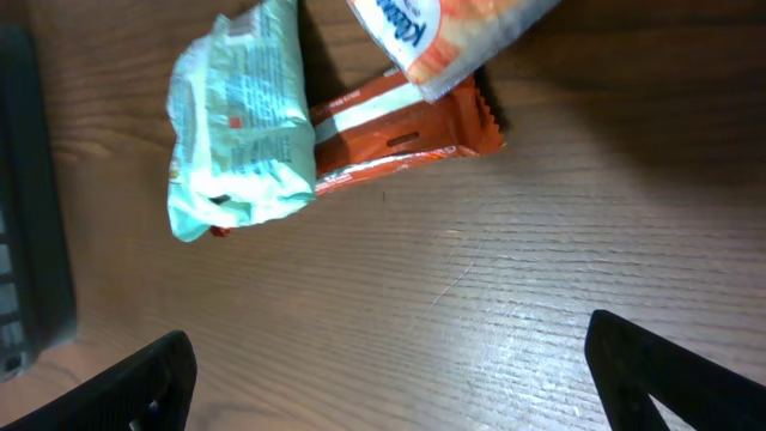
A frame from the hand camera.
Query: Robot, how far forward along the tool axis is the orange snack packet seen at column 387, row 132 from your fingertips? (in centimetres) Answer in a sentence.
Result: The fingertips would come level with the orange snack packet seen at column 387, row 132 after a forward move of 9 cm.
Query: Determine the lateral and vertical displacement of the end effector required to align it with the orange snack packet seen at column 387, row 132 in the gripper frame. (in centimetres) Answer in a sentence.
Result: To center the orange snack packet seen at column 387, row 132 on the tool axis, the gripper moves 0 cm right and 3 cm up.
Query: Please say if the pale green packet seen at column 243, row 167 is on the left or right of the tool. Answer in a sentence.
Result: Horizontally, the pale green packet seen at column 243, row 167 is offset from the gripper to the left.
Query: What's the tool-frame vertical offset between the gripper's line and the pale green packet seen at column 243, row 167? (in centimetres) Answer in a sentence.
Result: Relative to where the jaws point in the wrist view, the pale green packet seen at column 243, row 167 is 2 cm up.
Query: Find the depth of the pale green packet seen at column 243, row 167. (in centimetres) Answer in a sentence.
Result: By my estimate, the pale green packet seen at column 243, row 167 is 16 cm from the camera.
